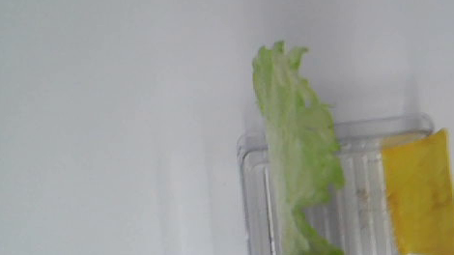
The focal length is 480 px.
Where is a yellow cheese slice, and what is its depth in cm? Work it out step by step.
Position in the image: (417, 170)
Endpoints: (414, 141), (428, 254)
Apparent size = √((428 - 414)² + (254 - 141)²) = 114 px
Actual size ≈ 8.0 cm
Depth = focal length × actual size / apparent size = 480 × 8.0 / 114 = 33.7 cm
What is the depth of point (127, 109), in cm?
35.6
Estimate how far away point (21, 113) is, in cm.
35.2
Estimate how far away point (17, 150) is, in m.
0.351
